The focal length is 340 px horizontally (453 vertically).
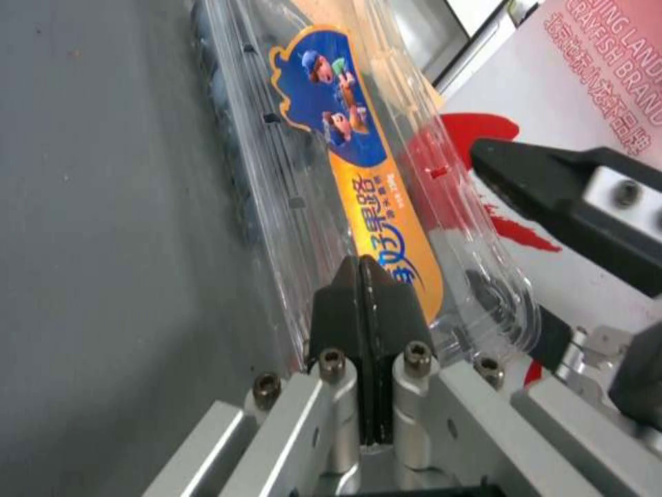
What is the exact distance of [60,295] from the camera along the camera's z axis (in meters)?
0.102

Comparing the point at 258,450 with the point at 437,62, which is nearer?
the point at 258,450

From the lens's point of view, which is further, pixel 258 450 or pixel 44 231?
pixel 44 231

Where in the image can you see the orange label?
[372, 208]

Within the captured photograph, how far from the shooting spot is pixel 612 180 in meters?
0.089

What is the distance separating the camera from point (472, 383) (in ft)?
0.266

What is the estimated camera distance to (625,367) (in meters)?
0.146

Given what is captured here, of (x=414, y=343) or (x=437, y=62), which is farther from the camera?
(x=437, y=62)

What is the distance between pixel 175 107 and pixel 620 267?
0.590 ft

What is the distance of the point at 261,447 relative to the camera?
0.237 feet

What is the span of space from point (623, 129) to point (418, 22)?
2.741 m

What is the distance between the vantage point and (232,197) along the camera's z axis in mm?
165

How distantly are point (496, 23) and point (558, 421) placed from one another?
3029 millimetres

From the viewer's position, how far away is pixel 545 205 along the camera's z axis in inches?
3.81

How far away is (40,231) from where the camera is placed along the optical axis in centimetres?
10.4

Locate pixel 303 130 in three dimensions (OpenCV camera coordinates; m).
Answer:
(-0.013, -0.043, 0.159)

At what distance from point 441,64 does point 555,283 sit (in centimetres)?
295.3

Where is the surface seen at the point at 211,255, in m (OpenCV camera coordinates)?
(-0.051, 0.002, 0.145)
